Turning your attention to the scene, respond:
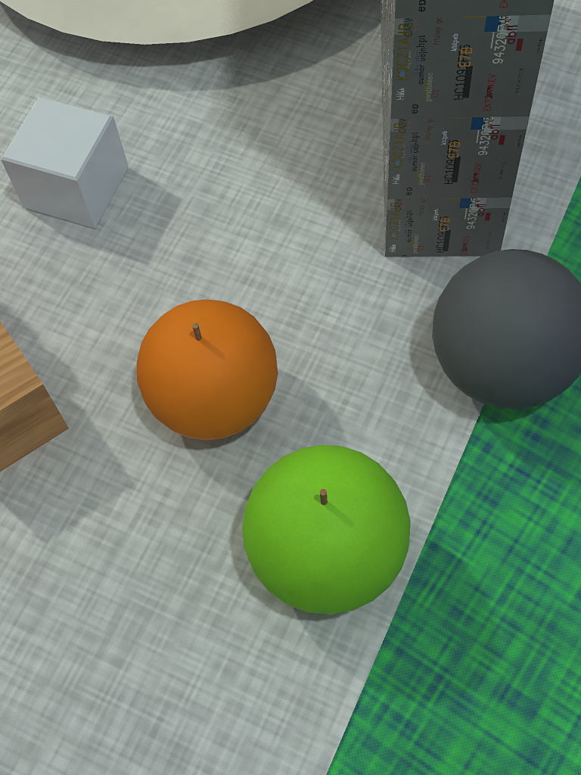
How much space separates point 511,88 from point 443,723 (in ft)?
0.798

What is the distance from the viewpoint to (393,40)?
383 millimetres

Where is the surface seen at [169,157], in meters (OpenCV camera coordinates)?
(-0.061, -0.116, 0.540)

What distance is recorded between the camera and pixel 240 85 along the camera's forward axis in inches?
22.01

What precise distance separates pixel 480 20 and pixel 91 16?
26.8 centimetres

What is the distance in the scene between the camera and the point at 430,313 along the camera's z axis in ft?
1.613

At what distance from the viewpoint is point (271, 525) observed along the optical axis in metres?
0.393

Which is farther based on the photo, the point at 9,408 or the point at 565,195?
the point at 565,195

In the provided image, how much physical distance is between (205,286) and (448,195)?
4.81 inches

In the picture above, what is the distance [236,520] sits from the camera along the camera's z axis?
1.484ft

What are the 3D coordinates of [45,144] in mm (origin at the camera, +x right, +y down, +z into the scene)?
(-114, -113, 498)

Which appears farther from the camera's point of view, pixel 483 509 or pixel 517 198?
pixel 517 198

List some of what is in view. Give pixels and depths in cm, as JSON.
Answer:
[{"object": "block", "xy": [66, 161], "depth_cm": 49.3}]

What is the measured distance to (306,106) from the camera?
0.550m

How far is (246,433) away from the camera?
470 millimetres

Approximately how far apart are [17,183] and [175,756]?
0.273 m

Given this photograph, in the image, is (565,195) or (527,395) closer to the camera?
(527,395)

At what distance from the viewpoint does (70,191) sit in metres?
0.499
